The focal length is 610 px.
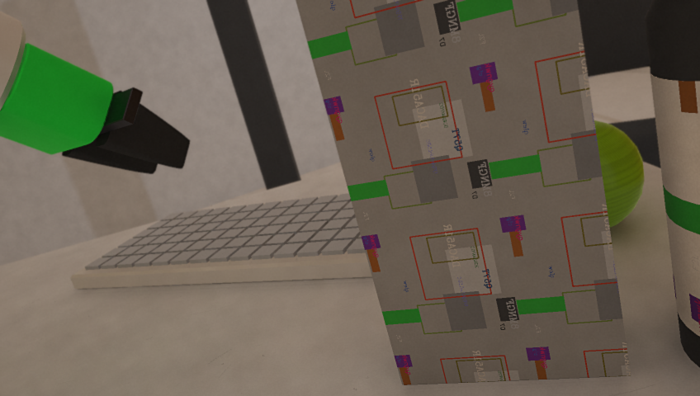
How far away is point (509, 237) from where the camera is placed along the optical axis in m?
0.230

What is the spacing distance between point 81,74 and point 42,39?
3.505 m

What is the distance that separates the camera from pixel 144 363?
0.354 meters

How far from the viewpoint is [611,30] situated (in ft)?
5.109

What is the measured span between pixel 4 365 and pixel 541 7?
15.54 inches

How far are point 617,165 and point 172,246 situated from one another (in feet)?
1.108

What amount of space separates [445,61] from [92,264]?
0.397 meters

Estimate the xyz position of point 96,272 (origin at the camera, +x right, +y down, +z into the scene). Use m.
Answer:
(-0.205, 0.060, 0.492)

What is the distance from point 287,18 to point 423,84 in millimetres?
3662

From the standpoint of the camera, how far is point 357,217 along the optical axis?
0.804ft

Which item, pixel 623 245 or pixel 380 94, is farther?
pixel 623 245

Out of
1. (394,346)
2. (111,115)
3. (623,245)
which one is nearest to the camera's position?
(394,346)

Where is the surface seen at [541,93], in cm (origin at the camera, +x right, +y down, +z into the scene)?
(6.5, -3.6, 20.8)

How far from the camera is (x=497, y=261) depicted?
0.772 ft

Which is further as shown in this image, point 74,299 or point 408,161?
point 74,299

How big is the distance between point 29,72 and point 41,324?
0.243m

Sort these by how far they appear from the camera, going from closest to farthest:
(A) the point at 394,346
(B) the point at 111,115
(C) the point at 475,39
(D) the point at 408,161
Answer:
(C) the point at 475,39
(D) the point at 408,161
(A) the point at 394,346
(B) the point at 111,115

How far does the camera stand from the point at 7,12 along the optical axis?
326.5 cm

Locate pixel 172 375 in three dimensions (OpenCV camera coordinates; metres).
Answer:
(-0.097, 0.097, 0.332)

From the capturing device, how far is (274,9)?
12.038 feet

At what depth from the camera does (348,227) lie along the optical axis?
16.93 inches

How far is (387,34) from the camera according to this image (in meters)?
0.215

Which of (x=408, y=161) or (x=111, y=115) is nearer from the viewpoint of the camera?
(x=408, y=161)
